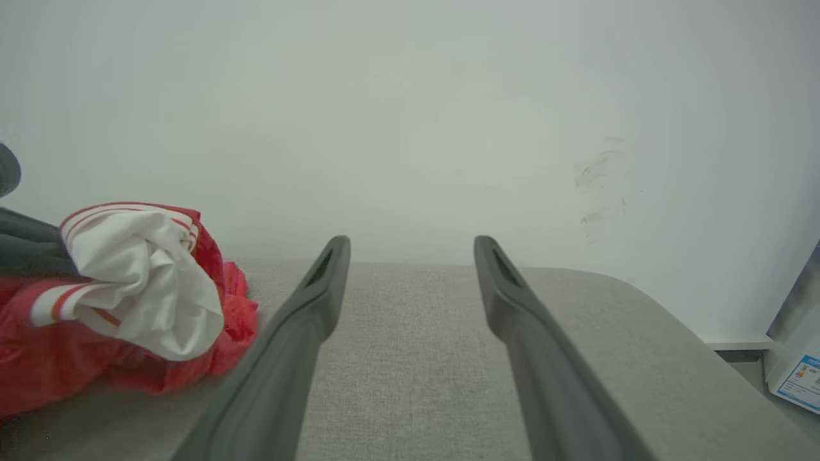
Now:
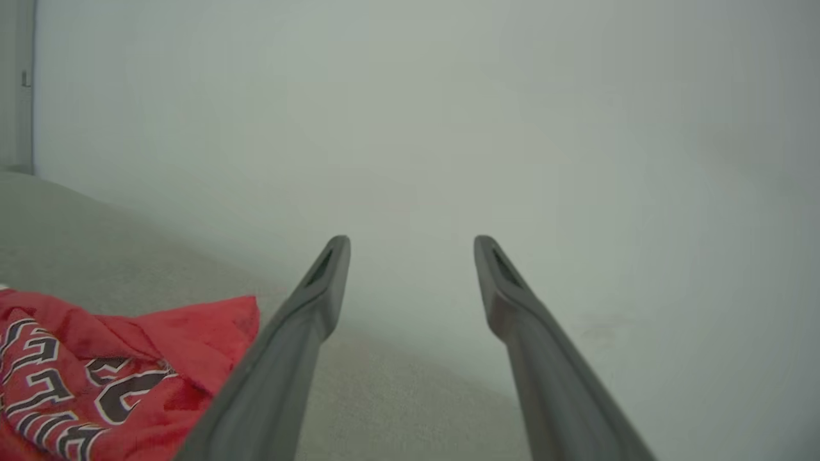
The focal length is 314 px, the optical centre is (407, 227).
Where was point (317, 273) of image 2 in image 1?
on the gripper
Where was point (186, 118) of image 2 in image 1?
[90, 129]
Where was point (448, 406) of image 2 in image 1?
[472, 289]
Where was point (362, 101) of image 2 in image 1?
[263, 27]
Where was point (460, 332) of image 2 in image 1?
[462, 232]
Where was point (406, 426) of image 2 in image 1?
[436, 317]
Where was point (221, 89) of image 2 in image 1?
[111, 79]
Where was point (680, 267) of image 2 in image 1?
[650, 79]
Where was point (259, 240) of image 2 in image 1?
[227, 224]
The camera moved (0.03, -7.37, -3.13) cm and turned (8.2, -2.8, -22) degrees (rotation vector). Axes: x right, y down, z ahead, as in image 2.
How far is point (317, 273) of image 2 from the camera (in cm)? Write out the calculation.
Same point in image 1: it moves with the camera, so can't triangulate
Estimated depth ≈ 9.2 cm
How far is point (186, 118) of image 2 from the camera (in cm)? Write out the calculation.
Same point in image 1: (90, 129)
Lens distortion: too large to triangulate
Estimated depth ≈ 64.6 cm
